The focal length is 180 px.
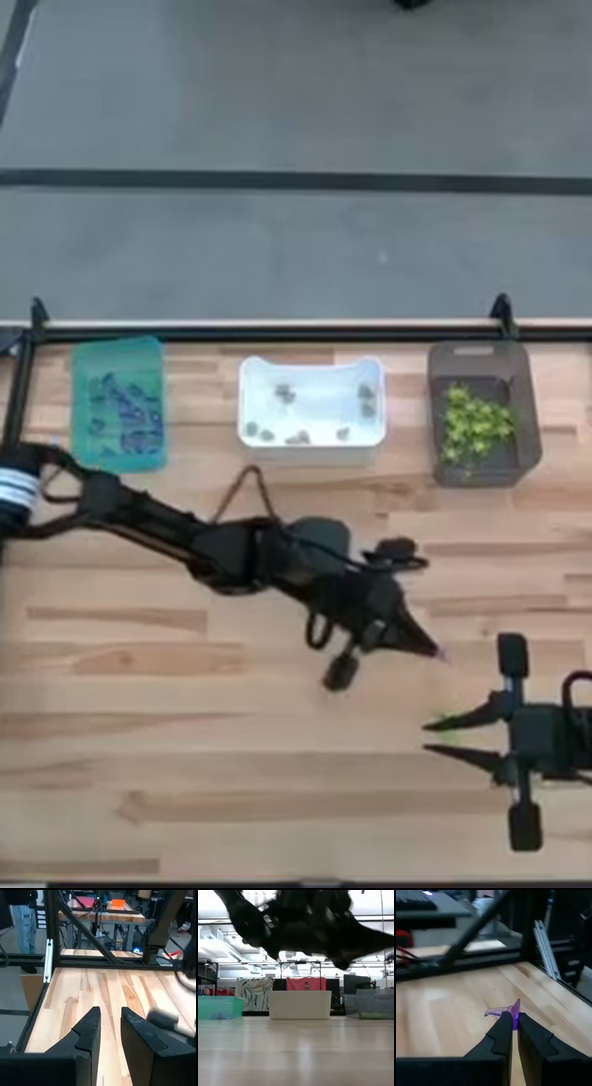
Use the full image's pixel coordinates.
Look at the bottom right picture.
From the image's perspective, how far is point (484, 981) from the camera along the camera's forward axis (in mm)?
381

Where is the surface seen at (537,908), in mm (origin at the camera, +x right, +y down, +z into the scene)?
(101, -184, 407)

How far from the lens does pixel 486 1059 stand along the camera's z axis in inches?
1.40

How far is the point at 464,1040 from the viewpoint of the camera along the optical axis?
0.810ft

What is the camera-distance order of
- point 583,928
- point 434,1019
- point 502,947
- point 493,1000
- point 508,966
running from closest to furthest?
point 434,1019, point 493,1000, point 508,966, point 502,947, point 583,928

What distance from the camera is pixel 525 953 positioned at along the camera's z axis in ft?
1.536

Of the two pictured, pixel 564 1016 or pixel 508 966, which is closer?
pixel 564 1016

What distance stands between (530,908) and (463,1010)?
0.281 meters

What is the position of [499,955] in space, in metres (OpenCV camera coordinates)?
(0.014, -0.085, 0.464)

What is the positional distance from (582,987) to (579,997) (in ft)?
6.014

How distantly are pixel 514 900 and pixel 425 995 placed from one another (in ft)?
0.935

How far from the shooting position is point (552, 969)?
0.413 m

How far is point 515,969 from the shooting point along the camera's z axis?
0.440m

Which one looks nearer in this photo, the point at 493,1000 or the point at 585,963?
the point at 493,1000

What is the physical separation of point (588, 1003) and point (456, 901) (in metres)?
0.763

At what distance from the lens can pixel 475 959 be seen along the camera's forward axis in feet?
1.409

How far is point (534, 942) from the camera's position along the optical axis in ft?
1.461
